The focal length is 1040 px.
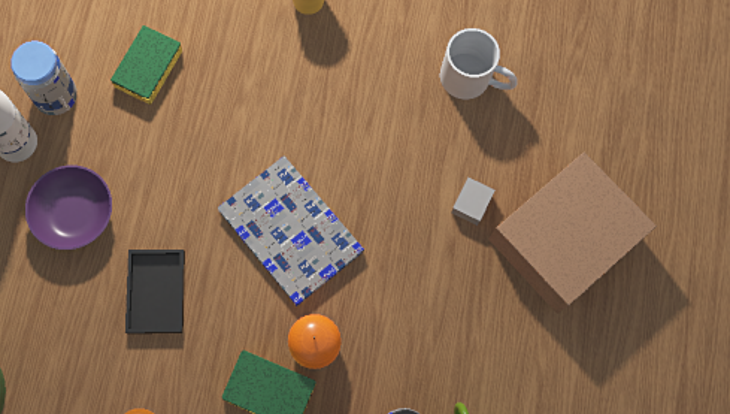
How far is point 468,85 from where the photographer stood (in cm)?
146.2

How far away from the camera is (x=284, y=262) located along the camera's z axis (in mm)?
1422

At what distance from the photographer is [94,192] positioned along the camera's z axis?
1443 millimetres

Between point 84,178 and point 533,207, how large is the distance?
62.1 cm

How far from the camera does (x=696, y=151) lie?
4.946 ft

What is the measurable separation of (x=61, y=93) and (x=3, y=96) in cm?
10.6

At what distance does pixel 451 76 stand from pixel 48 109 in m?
0.573

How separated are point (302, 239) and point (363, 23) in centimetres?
34.5

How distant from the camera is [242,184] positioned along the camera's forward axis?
1.465 m

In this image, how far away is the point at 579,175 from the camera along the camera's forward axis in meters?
1.419

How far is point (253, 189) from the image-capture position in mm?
1447

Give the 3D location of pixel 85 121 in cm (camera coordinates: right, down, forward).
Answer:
(-40.3, -12.3, 147.9)

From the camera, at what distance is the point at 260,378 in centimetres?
136.7

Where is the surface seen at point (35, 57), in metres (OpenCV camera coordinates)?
(-0.441, -0.199, 1.362)
